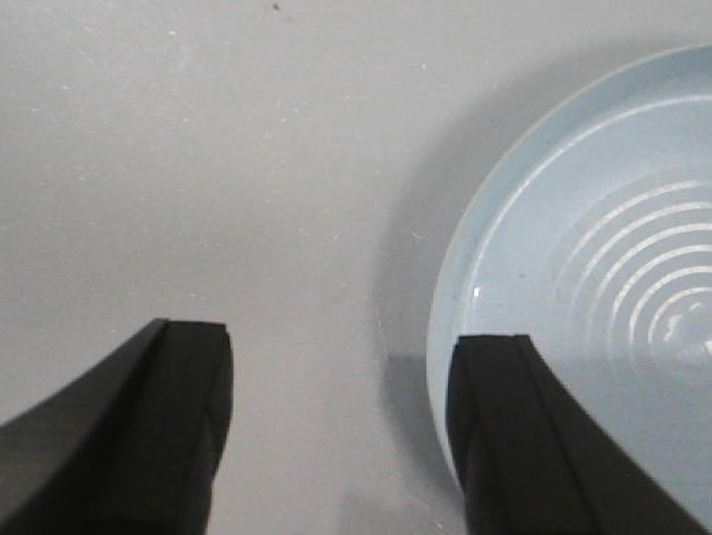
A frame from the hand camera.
Which of the two, the point at <313, 251> or the point at <217, 348>, is further from the camera?
[1] the point at <313, 251>
[2] the point at <217, 348>
Answer: 1
Find out if the point at <537, 266> is farther than 13 cm from the camera
[1] No
[2] Yes
Answer: 2
Estimate the distance that separates the point at <114, 163> and the point at <414, 136>.
[1] 15 cm
[2] 10 cm
Answer: 2
If I drew a straight line from the point at <217, 348> to the point at <537, 266>, how long would it be?
[1] 9 cm
[2] 14 cm
Answer: 2
How much distance separates the camera from the point at <291, 345>?
[1] 22 cm
[2] 11 cm
[3] 3 cm
[4] 6 cm
Answer: 1
The point at <563, 204> is how far from the camera?
[1] 10 cm
[2] 21 cm
[3] 14 cm
[4] 32 cm
Answer: 2
What is the distance between the camera and the point at <114, 163>?
[1] 11 cm
[2] 5 cm
[3] 21 cm
[4] 41 cm
Answer: 3
